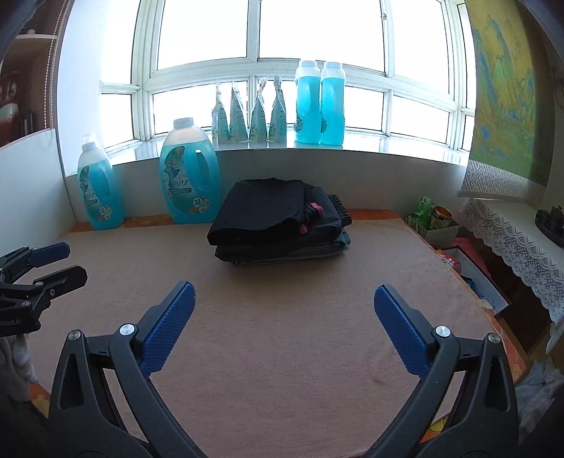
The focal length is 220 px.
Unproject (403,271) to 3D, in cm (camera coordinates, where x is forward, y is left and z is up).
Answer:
(38.3, -24.2, -9.9)

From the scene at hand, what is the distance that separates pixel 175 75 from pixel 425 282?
1496 mm

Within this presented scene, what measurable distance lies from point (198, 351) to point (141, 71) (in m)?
1.497

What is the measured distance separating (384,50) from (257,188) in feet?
4.621

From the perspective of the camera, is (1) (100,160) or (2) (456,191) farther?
(2) (456,191)

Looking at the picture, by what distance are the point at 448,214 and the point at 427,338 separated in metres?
0.724

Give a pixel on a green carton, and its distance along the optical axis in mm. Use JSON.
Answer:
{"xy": [424, 207], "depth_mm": 591}

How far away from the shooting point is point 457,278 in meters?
0.347

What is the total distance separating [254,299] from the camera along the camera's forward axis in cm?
32.7

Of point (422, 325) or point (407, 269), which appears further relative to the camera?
point (407, 269)

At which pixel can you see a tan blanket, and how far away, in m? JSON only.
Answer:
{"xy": [282, 335], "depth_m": 0.270}

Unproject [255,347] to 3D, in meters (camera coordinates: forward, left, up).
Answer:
(0.250, 0.036, -0.163)

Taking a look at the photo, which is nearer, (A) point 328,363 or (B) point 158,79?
(A) point 328,363

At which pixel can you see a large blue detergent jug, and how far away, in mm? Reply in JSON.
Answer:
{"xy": [190, 176], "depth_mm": 492}

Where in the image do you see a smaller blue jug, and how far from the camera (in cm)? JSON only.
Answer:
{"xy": [100, 186], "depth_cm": 47.3}

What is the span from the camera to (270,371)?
22.0 centimetres

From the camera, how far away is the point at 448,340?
0.056 metres

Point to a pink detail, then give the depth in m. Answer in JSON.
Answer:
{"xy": [318, 208], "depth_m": 0.406}

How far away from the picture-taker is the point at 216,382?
199mm

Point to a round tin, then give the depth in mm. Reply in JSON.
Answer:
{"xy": [442, 214], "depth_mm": 550}

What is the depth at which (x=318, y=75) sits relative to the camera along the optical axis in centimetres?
55.0

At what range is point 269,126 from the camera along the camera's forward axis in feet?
2.148

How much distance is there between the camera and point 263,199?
448mm
